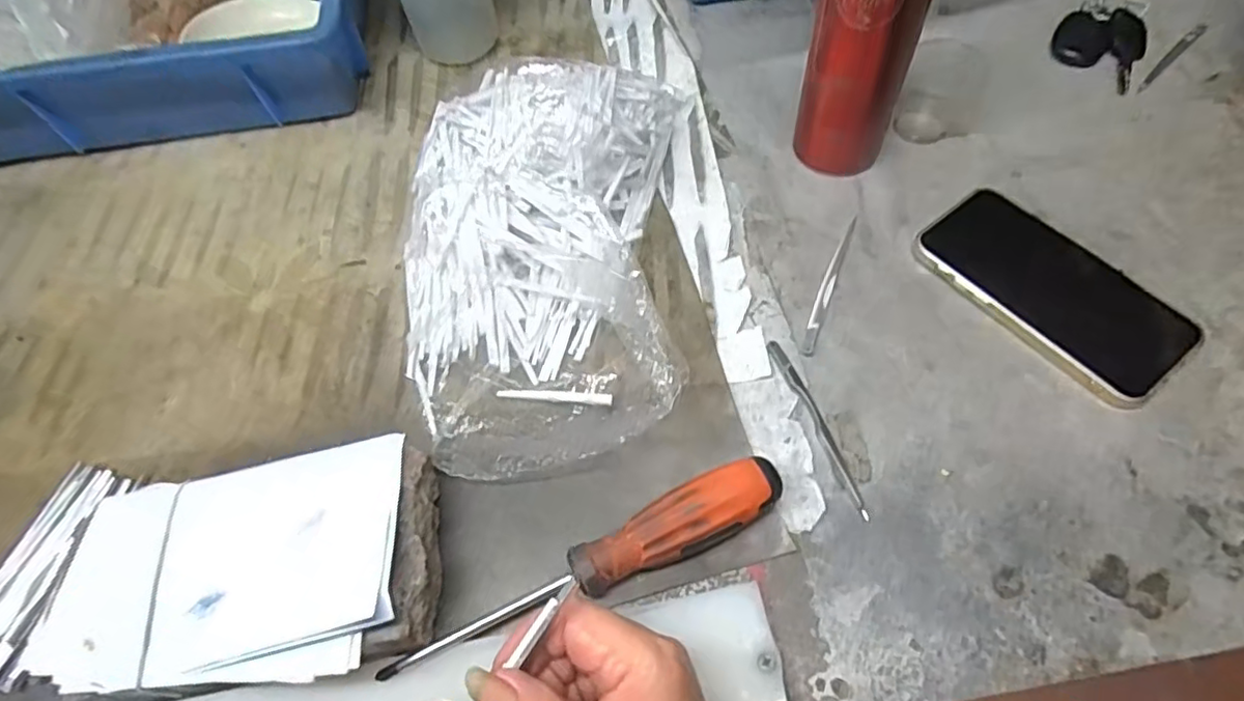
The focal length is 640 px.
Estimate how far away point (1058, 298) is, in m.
0.376
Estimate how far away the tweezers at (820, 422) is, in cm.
35.1
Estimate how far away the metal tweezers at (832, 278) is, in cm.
39.7
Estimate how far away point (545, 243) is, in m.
0.365
